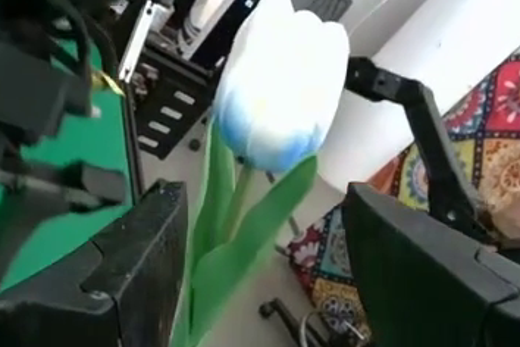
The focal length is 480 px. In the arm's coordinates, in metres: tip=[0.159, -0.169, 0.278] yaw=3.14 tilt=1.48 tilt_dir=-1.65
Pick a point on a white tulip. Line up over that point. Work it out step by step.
White tulip: at (281, 74)
Spot straight below the gripper: below the image
Offset right in the image: about -0.005 m
Offset up in the image: about 0.031 m
Image right, in the arm's axes = (cos(yaw), sin(yaw)) = (cos(3.14), sin(3.14)) = (-1.000, 0.002)
Image up, in the arm's axes = (-sin(yaw), cos(yaw)) = (-0.002, -1.000)
Move = offset right * image right + offset up * image up = -0.005 * (-1.000, 0.002) + 0.031 * (-0.002, -1.000) = (0.005, -0.031) m
Target = tip + move = (0.159, -0.169) + (0.005, -0.031) = (0.164, -0.200) m
Length of the move = sqrt(0.005^2 + (-0.031)^2) = 0.031 m
Already lined up (within 0.02 m)? 0.031 >= 0.02, so no
